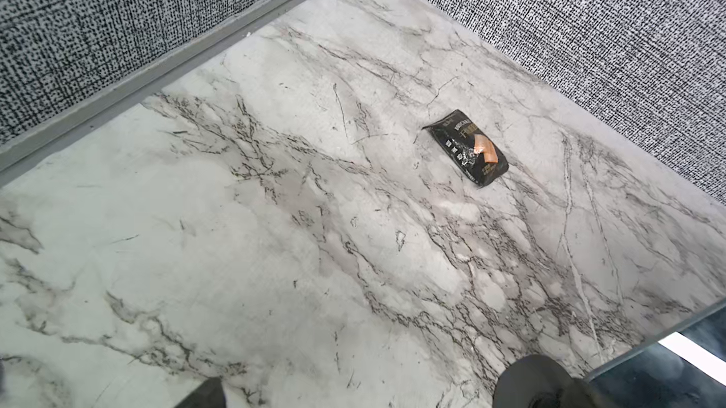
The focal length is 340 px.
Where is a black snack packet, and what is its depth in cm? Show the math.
Location: (457, 134)
Edge pixels: (443, 119), (496, 177)
Apparent size = √((496 − 443)² + (177 − 119)²) = 79 px
Actual size ≈ 7.0 cm
Depth = focal length × actual size ÷ apparent size = 340 × 7.0 ÷ 79 = 30.1 cm
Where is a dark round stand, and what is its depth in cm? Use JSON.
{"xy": [532, 383], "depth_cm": 23.6}
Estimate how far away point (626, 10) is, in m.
0.421
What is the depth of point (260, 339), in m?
0.192
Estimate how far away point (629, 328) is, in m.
0.295
